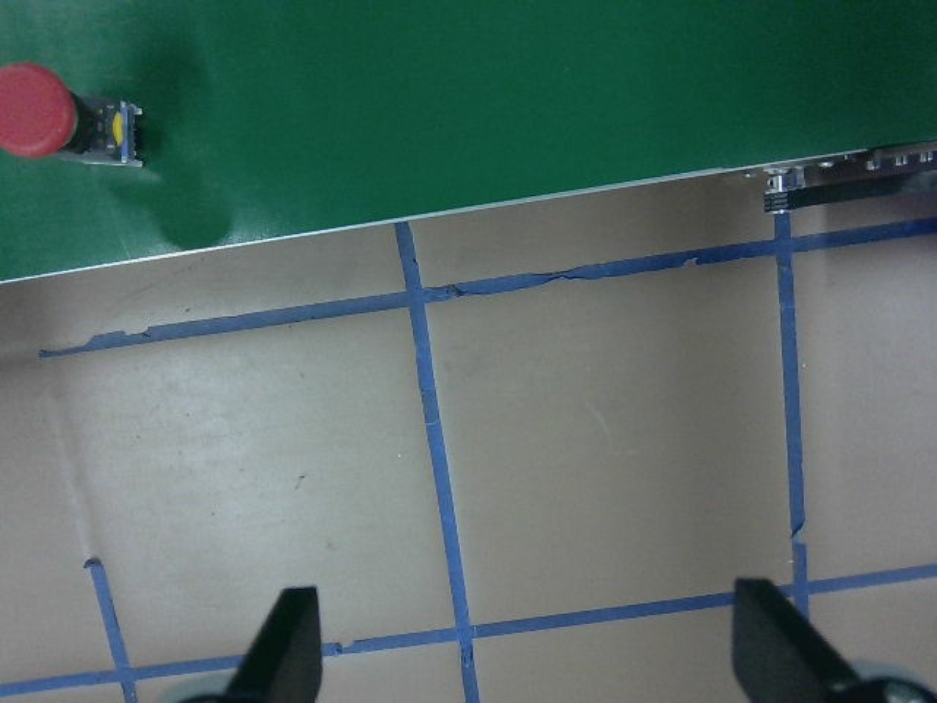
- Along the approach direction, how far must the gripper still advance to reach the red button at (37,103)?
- It's 14.3 cm.
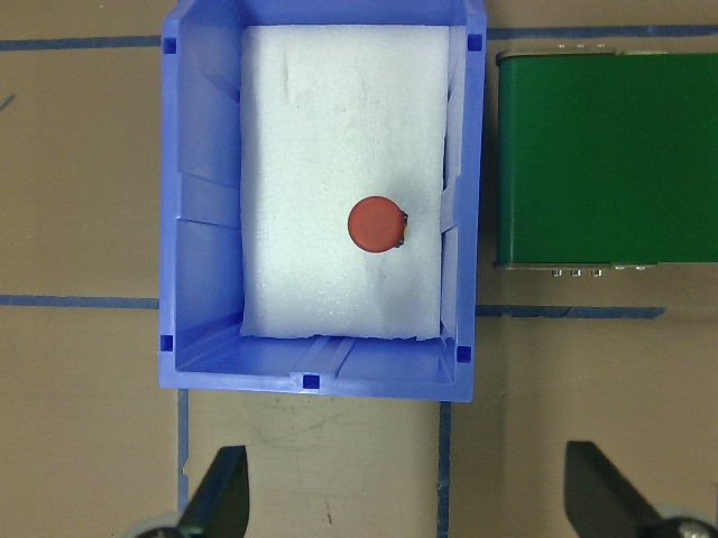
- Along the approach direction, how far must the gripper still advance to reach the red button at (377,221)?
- It's 19.8 cm.
